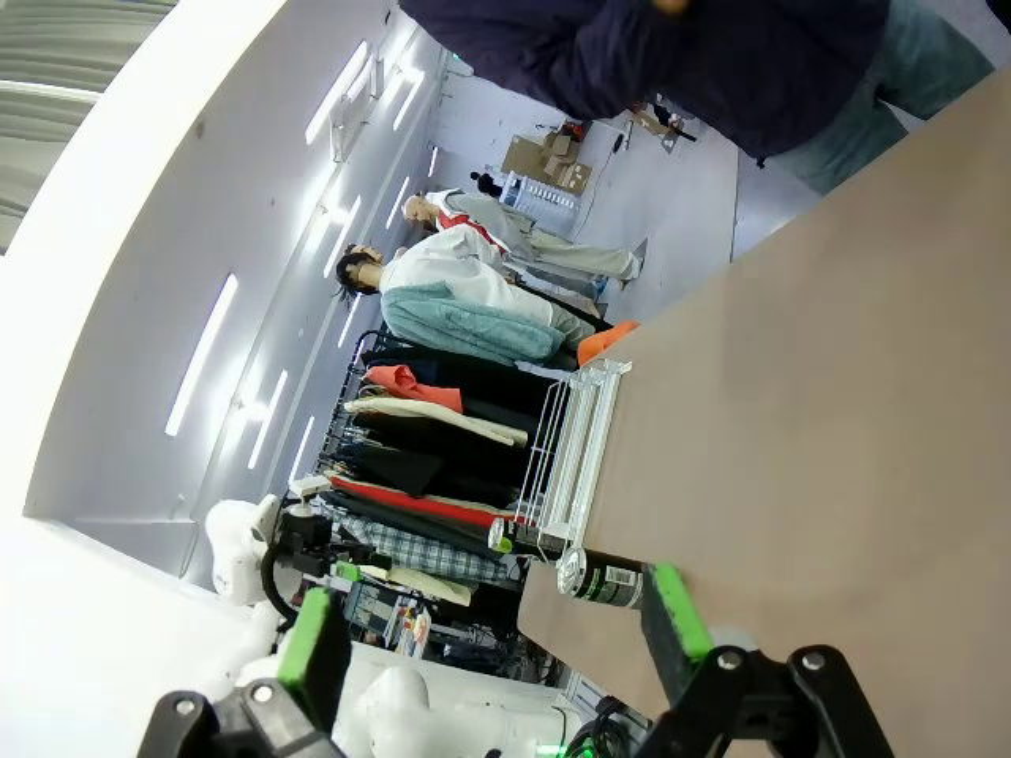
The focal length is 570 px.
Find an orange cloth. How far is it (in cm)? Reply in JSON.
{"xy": [398, 379], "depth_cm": 196.9}
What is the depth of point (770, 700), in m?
0.09
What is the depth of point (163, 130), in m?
2.03
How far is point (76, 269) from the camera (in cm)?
182.5
